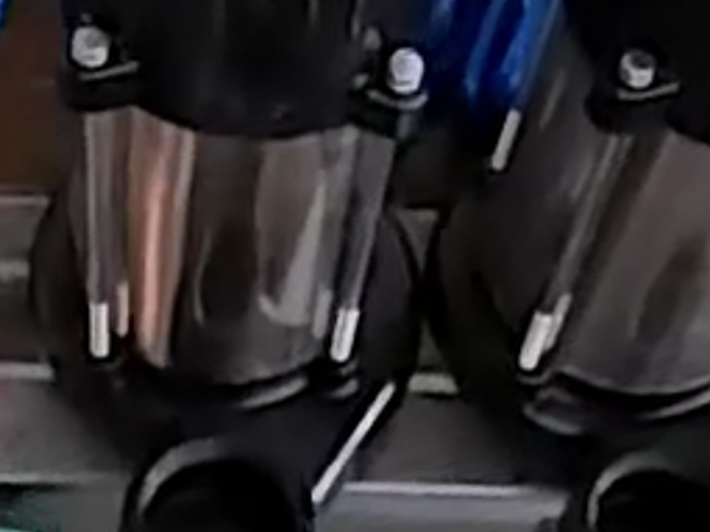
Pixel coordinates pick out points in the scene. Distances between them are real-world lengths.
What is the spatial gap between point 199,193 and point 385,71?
12.5 centimetres

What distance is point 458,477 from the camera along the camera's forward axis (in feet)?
1.988

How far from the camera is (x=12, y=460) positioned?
1.926ft

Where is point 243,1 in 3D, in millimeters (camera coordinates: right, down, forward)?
(-25, -59, 418)

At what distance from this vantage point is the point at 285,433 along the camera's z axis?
1.888ft

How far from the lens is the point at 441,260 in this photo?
633 mm

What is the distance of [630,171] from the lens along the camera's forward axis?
1.748 ft

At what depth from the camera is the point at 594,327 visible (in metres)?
0.584

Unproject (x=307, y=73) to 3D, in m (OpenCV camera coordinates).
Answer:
(-0.011, -0.045, 0.436)

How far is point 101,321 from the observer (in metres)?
0.547

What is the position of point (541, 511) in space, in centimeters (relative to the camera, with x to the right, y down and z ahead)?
(5.9, 7.8, 61.3)

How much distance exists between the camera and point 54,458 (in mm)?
588

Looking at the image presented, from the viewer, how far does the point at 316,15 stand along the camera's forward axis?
0.421 metres

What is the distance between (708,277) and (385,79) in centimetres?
16.3
